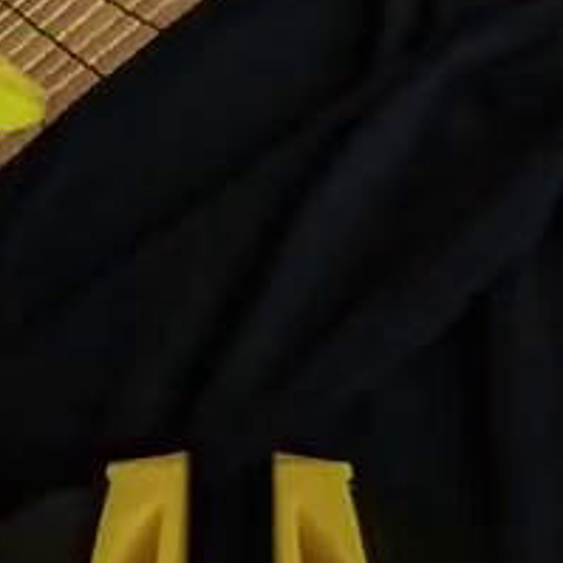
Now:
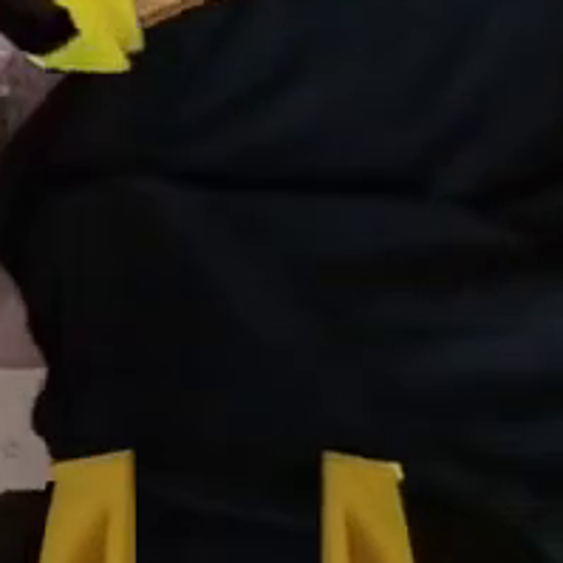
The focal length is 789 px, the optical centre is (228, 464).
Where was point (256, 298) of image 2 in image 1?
[100, 339]
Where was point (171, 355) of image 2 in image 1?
[46, 405]
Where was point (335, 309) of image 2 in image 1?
[160, 325]
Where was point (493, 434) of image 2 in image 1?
[302, 370]
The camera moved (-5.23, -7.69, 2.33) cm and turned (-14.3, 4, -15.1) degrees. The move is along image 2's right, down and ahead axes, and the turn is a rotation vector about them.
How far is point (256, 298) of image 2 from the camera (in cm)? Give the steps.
Match in image 1: (100, 339)
Lens distortion: small
Corrected for the turn = (100, 339) rotated by (14.3, -4, 15.1) degrees = (99, 83)
Parallax in y = 83 - 298 = -215 px
Pixels from centre = 83 - 464 = -381 px
Depth = (focal length × move down - pixels from centre × move ahead) / parallax = (789 × (-7.69) - (-381) × 2.33) / (-215) = (-6067.41 - (-887.73)) / (-215) = -5179.68 / (-215) = 24.1 cm
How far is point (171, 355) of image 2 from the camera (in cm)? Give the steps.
Match in image 1: (46, 405)
Lens distortion: small
Corrected for the turn = (46, 405) rotated by (14.3, -4, 15.1) degrees = (25, 140)
Parallax in y = 140 - 355 = -215 px
Pixels from centre = 140 - 464 = -324 px
Depth = (focal length × move down - pixels from centre × move ahead) / parallax = (789 × (-7.69) - (-324) × 2.33) / (-215) = (-6067.41 - (-754.92)) / (-215) = -5312.49 / (-215) = 24.7 cm
